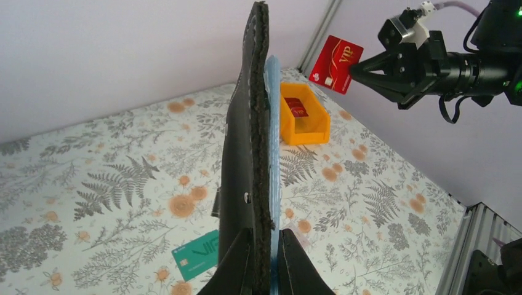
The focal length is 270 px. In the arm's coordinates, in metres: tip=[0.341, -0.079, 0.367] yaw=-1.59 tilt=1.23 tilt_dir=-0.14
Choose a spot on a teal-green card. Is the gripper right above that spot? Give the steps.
Teal-green card: pixel (194, 255)
Going straight down, the gripper lands: below the picture
Gap right in the picture ≈ -0.005 m
Gap up in the picture ≈ 0.133 m
Picture right, in the arm's axes = (cos(yaw), sin(yaw)) = (cos(-1.59), sin(-1.59)) = (-0.019, -1.000)
Picture up, in the arm's axes = (-sin(yaw), cos(yaw)) = (1.000, -0.019)
Move = gap right × picture right + gap up × picture up = -0.005 × (-0.019, -1.000) + 0.133 × (1.000, -0.019) = (0.133, 0.002) m
Goal = tip + move = (0.341, -0.079) + (0.133, 0.002) = (0.474, -0.077) m
Length of the move = √(0.133² + 0.002²) = 0.133 m
Lined up (within 0.02 m)? 0.133 ≥ 0.02, so no
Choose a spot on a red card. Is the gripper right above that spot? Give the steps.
Red card: pixel (341, 53)
Going straight down, the gripper lands: below the picture
Gap right in the picture ≈ 0.128 m
Gap up in the picture ≈ 0.308 m
Picture right, in the arm's axes = (cos(yaw), sin(yaw)) = (cos(-1.59), sin(-1.59)) = (-0.019, -1.000)
Picture up, in the arm's axes = (-sin(yaw), cos(yaw)) = (1.000, -0.019)
Move = gap right × picture right + gap up × picture up = 0.128 × (-0.019, -1.000) + 0.308 × (1.000, -0.019) = (0.306, -0.134) m
Goal = tip + move = (0.341, -0.079) + (0.306, -0.134) = (0.647, -0.213) m
Length of the move = √(0.306² + (-0.134)²) = 0.334 m
Lined up (within 0.02 m)? 0.334 ≥ 0.02, so no
